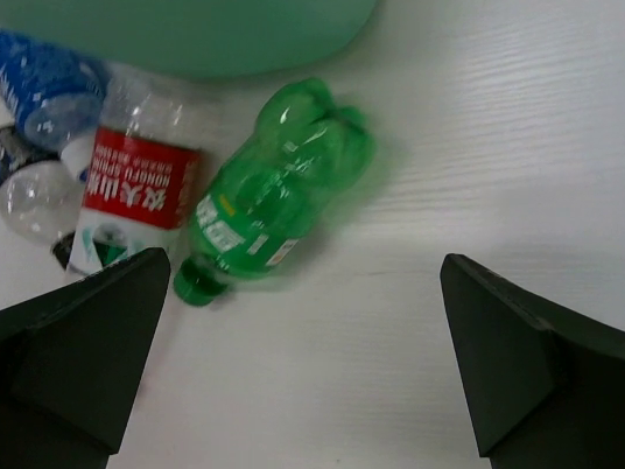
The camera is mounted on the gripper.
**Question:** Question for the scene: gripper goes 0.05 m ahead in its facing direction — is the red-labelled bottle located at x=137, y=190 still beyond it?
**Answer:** Yep

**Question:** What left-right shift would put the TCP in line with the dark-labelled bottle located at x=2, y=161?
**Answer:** Left by 22.6 cm

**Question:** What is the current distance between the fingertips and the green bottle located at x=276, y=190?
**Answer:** 8.7 cm

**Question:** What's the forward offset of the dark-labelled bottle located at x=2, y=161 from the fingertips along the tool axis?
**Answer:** 15.2 cm

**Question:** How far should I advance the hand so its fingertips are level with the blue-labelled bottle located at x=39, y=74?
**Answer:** 19.2 cm

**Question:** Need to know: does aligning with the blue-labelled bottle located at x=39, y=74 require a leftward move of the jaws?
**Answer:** Yep

